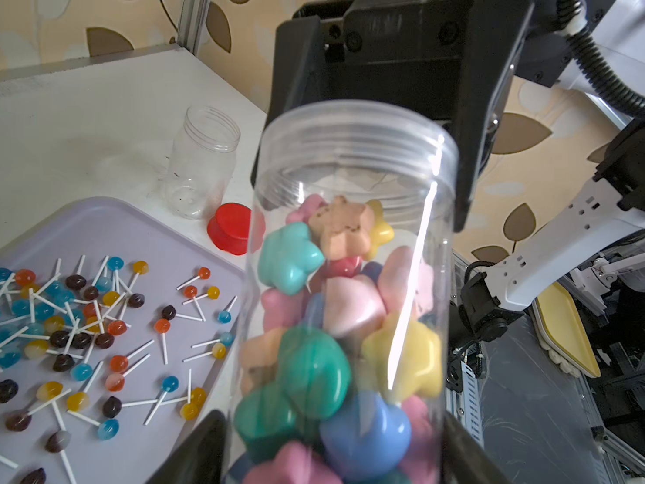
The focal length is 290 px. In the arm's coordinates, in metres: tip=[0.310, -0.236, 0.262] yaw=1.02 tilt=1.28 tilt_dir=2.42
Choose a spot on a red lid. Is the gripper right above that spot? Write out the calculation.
Red lid: at (228, 225)
Where the gripper would land: (331, 425)
Error right in the image ≈ -0.047 m
Error up in the image ≈ 0.283 m
Image right, in the arm's axes = (cos(yaw), sin(yaw)) = (cos(1.02), sin(1.02)) = (0.523, 0.852)
Image up, in the arm's axes = (-sin(yaw), cos(yaw)) = (-0.852, 0.523)
Move = error right × image right + error up × image up = -0.047 × (0.523, 0.852) + 0.283 × (-0.852, 0.523) = (-0.266, 0.108) m
Target = tip + move = (0.310, -0.236) + (-0.266, 0.108) = (0.044, -0.128) m
Length of the move = √((-0.266)² + 0.108²) = 0.287 m
Lined up (within 0.02 m)? 0.287 ≥ 0.02, so no
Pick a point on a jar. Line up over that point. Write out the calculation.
Jar: at (202, 160)
Where the gripper would land: (331, 425)
Error right in the image ≈ -0.100 m
Error up in the image ≈ 0.291 m
Image right, in the arm's axes = (cos(yaw), sin(yaw)) = (cos(1.02), sin(1.02)) = (0.523, 0.852)
Image up, in the arm's axes = (-sin(yaw), cos(yaw)) = (-0.852, 0.523)
Move = error right × image right + error up × image up = -0.100 × (0.523, 0.852) + 0.291 × (-0.852, 0.523) = (-0.300, 0.067) m
Target = tip + move = (0.310, -0.236) + (-0.300, 0.067) = (0.010, -0.169) m
Length of the move = √((-0.300)² + 0.067²) = 0.307 m
Lined up to begin with (within 0.02 m)? 0.307 ≥ 0.02, so no
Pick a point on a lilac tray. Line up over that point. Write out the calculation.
Lilac tray: at (98, 227)
Where the gripper would land: (331, 425)
Error right in the image ≈ -0.179 m
Error up in the image ≈ 0.229 m
Image right, in the arm's axes = (cos(yaw), sin(yaw)) = (cos(1.02), sin(1.02)) = (0.523, 0.852)
Image up, in the arm's axes = (-sin(yaw), cos(yaw)) = (-0.852, 0.523)
Move = error right × image right + error up × image up = -0.179 × (0.523, 0.852) + 0.229 × (-0.852, 0.523) = (-0.289, -0.033) m
Target = tip + move = (0.310, -0.236) + (-0.289, -0.033) = (0.021, -0.269) m
Length of the move = √((-0.289)² + (-0.033)²) = 0.291 m
Lined up to begin with (within 0.02 m)? 0.291 ≥ 0.02, so no
